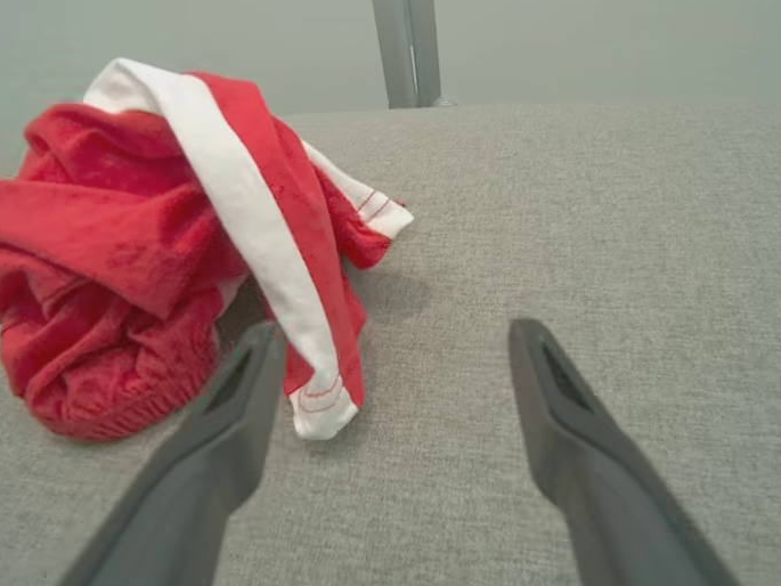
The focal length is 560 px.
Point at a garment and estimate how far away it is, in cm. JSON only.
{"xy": [103, 261], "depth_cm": 17.2}
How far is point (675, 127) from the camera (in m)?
0.324
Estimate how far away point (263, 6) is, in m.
0.701
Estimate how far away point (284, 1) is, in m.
0.692
